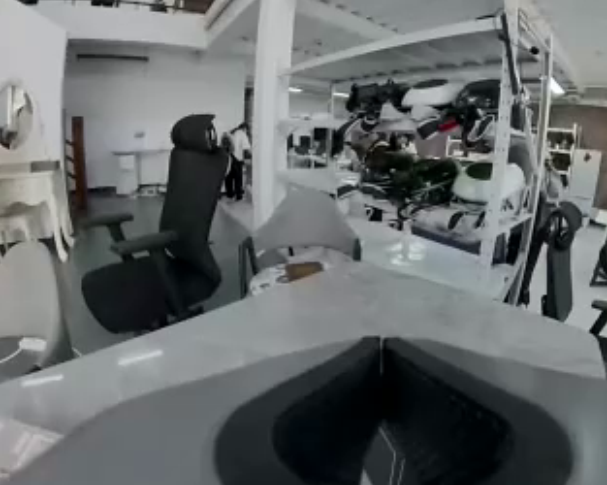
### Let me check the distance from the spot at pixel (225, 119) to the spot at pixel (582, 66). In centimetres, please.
646.4 centimetres

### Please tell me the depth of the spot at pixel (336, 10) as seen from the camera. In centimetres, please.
288.7 centimetres

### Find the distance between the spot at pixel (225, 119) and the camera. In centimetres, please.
533.4 centimetres

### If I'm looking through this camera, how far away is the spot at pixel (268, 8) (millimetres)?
2151 millimetres

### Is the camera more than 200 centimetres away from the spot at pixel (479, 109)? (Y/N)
N

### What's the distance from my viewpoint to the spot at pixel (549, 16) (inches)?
72.8 inches

